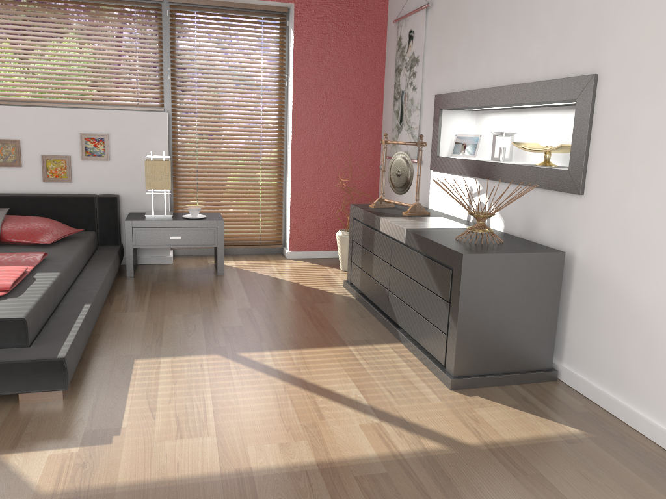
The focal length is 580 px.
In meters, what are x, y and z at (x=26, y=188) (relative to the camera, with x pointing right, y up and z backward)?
(-2.30, 0.46, -4.32)

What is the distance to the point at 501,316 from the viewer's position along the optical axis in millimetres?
2542

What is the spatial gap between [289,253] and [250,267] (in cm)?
47

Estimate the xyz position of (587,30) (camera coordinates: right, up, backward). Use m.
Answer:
(1.10, 0.94, -2.49)

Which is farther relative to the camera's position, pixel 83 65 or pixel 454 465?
pixel 83 65

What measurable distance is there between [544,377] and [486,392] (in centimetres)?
32

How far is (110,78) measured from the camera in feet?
15.1

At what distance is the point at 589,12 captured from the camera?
8.12ft

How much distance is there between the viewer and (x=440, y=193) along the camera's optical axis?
392cm

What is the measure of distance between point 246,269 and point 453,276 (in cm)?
239

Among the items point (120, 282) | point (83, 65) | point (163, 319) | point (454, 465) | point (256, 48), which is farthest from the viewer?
point (256, 48)

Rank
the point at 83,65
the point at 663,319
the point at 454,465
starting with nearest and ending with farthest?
1. the point at 454,465
2. the point at 663,319
3. the point at 83,65

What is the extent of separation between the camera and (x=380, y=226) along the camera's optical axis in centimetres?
344

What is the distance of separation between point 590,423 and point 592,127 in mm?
1231

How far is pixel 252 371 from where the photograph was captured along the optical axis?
8.68 feet

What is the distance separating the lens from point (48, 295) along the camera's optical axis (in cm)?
272

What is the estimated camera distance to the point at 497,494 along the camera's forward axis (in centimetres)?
180

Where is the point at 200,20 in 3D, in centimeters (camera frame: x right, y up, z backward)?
(-108, 187, -471)

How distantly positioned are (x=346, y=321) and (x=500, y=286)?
1132mm

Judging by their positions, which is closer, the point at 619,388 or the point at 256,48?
the point at 619,388

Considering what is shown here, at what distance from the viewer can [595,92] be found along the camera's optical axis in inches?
96.1

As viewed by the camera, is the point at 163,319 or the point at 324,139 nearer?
the point at 163,319

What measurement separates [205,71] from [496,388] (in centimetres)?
351
